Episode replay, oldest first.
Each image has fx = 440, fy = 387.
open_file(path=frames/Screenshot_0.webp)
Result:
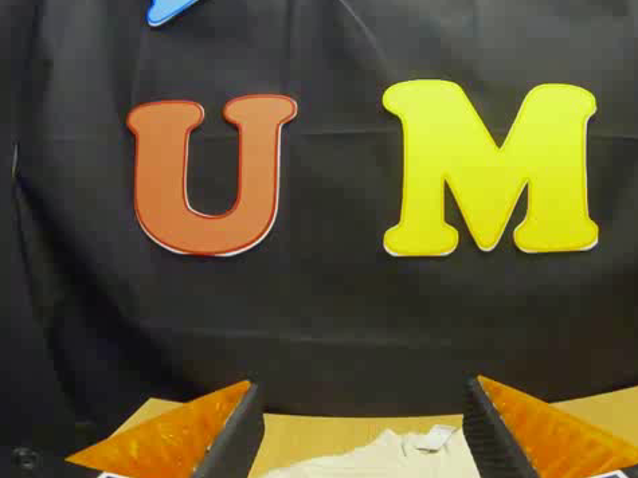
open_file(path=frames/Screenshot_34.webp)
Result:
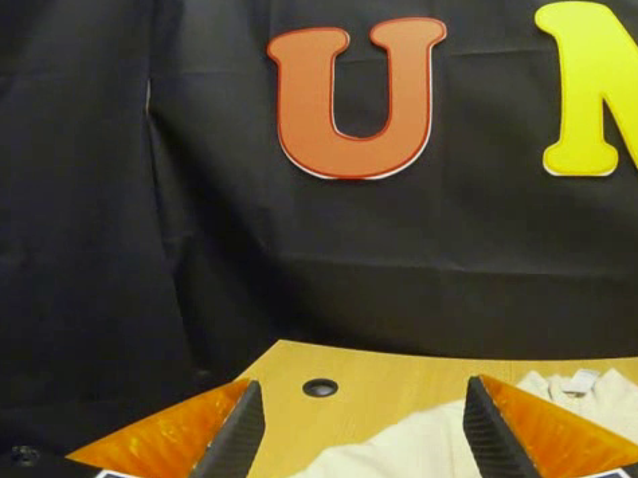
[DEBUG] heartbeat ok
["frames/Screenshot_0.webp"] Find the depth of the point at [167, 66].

68.8 cm.

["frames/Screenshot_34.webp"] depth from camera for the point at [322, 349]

76.4 cm.

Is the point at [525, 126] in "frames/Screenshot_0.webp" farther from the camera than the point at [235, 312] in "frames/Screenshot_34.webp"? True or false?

False.

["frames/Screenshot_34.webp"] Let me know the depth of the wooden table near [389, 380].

63.7 cm.

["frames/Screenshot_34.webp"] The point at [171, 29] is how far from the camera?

74.3 cm.

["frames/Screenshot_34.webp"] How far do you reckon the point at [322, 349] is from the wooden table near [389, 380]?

16.7 cm.

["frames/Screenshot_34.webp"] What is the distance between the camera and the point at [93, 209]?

74.8 cm.

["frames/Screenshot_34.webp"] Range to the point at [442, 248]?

65.1 cm.

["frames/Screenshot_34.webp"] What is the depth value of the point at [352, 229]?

70.7 cm.

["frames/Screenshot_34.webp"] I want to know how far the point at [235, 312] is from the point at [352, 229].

34.4 cm.

